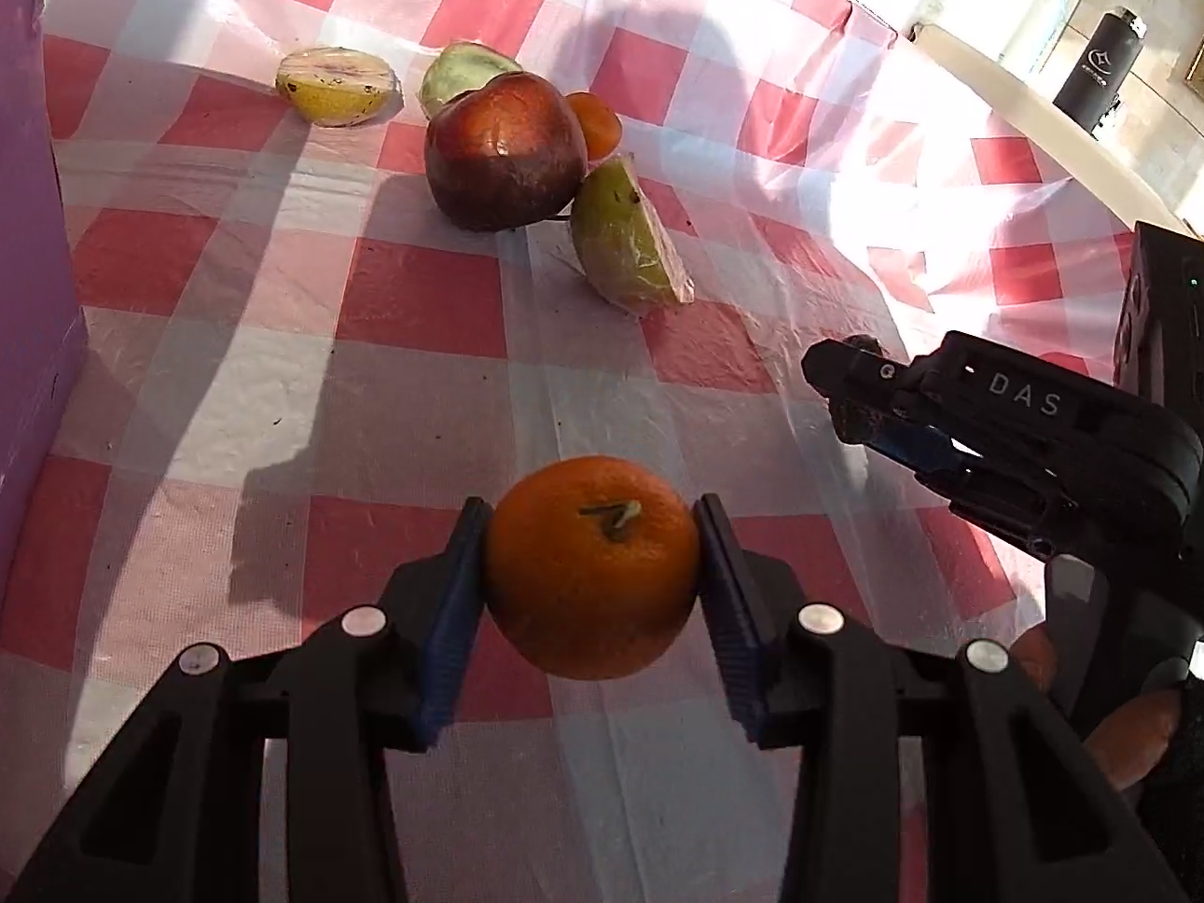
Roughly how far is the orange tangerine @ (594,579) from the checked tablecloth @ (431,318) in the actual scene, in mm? 124 mm
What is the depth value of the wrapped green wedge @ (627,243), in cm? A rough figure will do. 19 cm
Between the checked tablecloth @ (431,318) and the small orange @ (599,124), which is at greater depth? the small orange
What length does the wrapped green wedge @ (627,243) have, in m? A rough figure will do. 0.05 m
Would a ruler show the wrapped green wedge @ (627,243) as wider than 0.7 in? yes
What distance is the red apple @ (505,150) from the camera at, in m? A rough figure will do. 0.19 m
